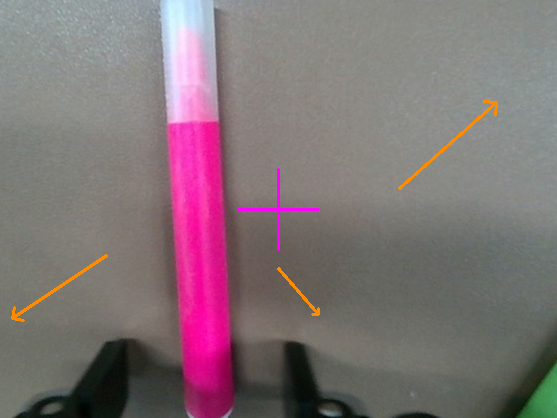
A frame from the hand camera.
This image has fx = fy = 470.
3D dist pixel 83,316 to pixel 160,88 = 80 millimetres
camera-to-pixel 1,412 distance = 157 millimetres
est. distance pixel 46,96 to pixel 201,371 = 99 millimetres
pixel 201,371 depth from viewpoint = 142 millimetres
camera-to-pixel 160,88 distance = 142 millimetres
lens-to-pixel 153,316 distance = 154 millimetres
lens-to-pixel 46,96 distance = 141 millimetres
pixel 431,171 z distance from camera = 150 millimetres
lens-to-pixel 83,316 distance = 153 millimetres
